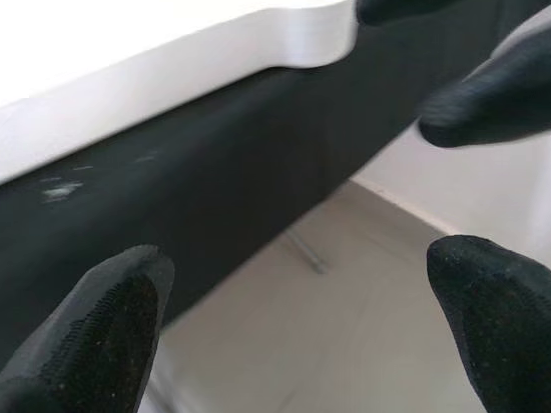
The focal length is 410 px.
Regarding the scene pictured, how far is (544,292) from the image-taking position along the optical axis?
69 millimetres

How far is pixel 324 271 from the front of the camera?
0.94m

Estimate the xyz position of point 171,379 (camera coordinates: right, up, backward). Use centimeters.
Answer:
(-21.9, -36.7, -86.0)

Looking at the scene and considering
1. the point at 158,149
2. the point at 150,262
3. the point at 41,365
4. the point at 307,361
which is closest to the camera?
the point at 41,365

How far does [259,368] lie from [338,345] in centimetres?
17.1

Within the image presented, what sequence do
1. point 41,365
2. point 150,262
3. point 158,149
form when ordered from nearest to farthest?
point 41,365 → point 150,262 → point 158,149

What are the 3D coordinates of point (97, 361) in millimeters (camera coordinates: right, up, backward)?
(-28, -25, -64)

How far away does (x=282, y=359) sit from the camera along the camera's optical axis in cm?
85.9

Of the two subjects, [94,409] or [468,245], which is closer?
[94,409]

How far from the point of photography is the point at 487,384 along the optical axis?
0.08 meters

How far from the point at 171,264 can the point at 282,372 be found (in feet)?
2.67

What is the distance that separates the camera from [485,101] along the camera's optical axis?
10.1cm

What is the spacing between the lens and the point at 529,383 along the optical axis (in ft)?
0.22

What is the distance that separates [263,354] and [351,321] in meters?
0.20

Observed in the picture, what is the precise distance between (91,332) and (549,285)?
3.05 inches

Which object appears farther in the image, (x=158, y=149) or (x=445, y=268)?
(x=158, y=149)

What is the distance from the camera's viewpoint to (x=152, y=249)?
3.84 inches

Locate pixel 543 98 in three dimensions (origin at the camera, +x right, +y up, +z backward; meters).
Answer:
(0.063, 0.026, -0.097)

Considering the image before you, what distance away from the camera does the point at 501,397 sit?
7.4 cm

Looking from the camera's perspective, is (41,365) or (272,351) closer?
(41,365)

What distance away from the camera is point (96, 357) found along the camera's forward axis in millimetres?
64

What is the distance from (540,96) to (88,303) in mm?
107
